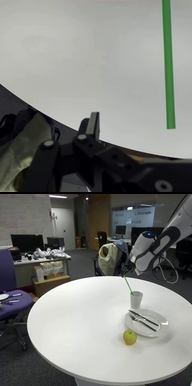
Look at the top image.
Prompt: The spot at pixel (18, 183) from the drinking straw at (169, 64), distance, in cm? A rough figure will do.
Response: 143 centimeters

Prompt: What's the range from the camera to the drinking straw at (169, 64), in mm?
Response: Roughly 164 millimeters.

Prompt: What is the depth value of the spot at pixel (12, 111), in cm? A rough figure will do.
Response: Its depth is about 275 centimeters.

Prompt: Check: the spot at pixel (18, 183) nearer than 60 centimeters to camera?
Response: No

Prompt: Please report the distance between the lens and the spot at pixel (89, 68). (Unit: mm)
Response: The camera is 451 millimeters from the spot at pixel (89, 68).

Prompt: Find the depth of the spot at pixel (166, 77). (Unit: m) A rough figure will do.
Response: That's 0.16 meters.

